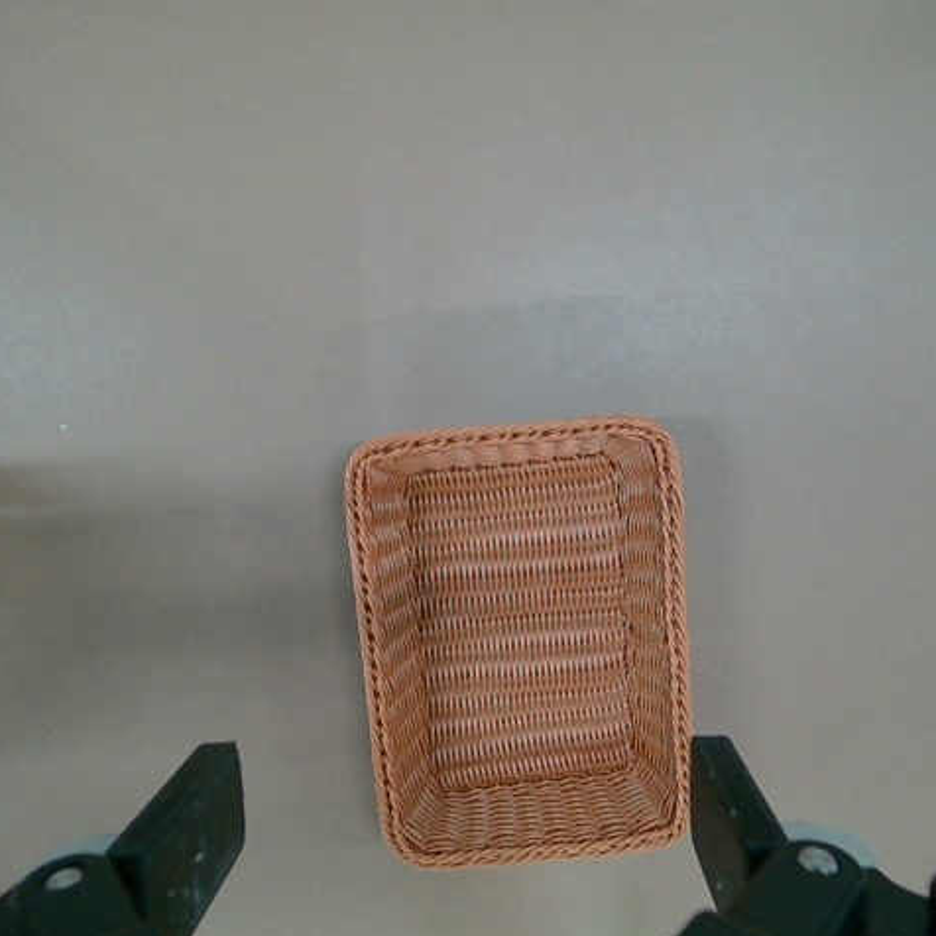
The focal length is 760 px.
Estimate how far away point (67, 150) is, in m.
0.576
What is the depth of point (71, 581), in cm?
61.5
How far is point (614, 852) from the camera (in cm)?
55.9
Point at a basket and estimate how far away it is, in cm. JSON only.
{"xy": [520, 549], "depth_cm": 61.1}
